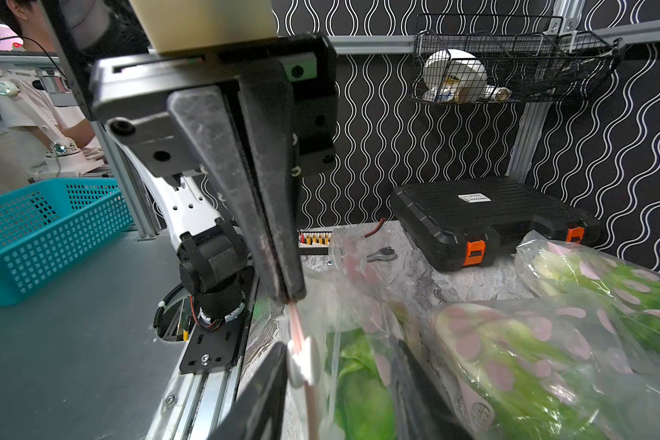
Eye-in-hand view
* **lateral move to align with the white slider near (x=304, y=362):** Left by 1.3 cm
